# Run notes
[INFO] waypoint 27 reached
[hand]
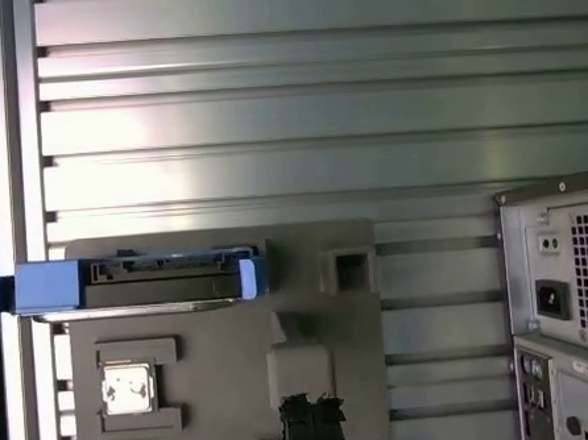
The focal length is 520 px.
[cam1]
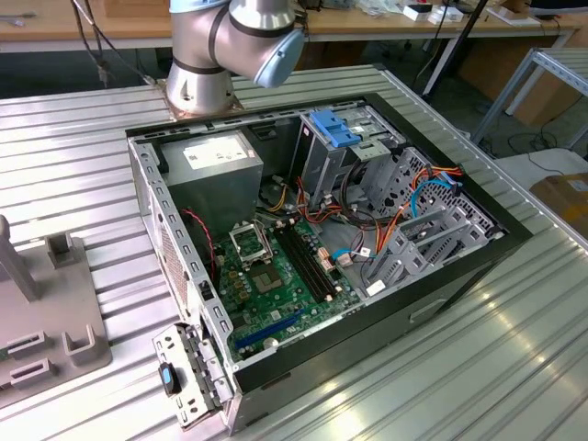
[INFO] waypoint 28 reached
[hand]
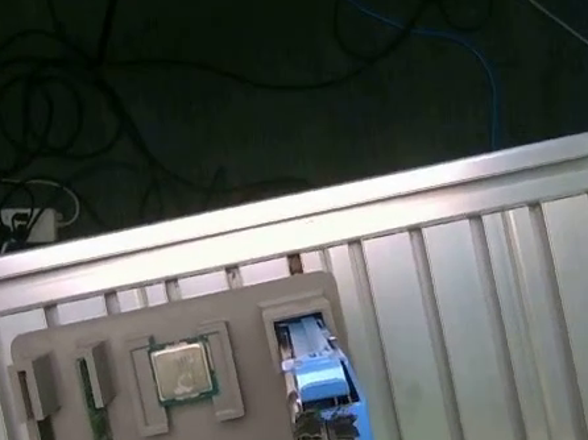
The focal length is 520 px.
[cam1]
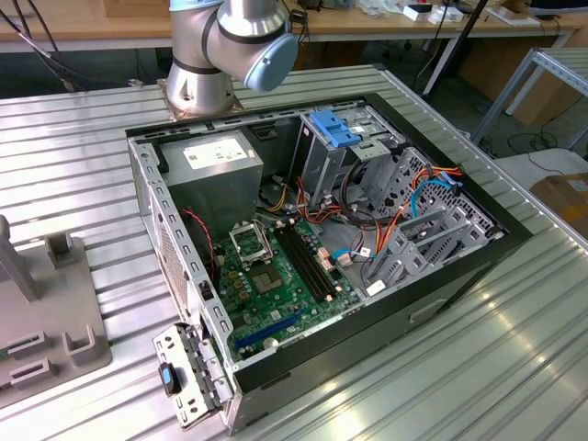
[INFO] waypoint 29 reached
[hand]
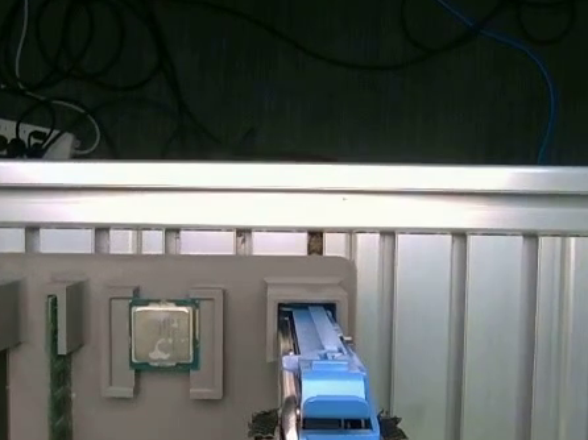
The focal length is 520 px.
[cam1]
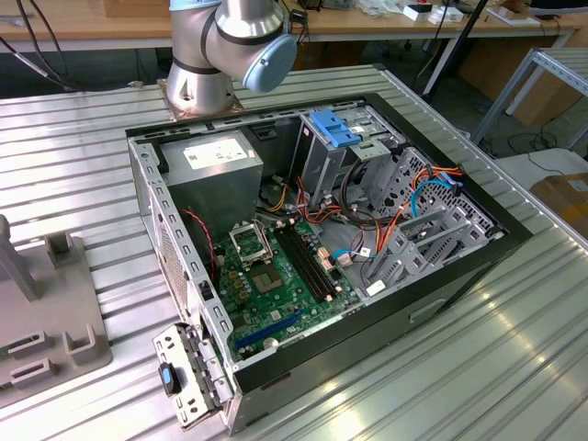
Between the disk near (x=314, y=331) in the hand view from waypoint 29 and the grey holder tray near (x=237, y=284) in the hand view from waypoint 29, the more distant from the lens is the grey holder tray.
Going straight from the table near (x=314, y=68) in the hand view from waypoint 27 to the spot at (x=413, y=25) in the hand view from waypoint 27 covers 0.080 meters.
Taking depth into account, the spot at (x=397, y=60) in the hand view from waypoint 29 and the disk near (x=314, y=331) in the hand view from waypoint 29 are 1.009 meters apart.
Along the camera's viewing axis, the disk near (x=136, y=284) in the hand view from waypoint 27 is 0.212 meters out.
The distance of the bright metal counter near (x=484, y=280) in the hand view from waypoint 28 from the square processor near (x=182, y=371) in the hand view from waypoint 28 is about 0.198 meters.
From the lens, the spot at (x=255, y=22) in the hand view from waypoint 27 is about 0.379 meters away.
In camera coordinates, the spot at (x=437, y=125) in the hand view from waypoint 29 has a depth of 1.109 meters.
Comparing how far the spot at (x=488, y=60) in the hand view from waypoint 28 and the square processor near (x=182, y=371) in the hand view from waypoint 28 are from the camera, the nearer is the square processor near (x=182, y=371) in the hand view from waypoint 28.
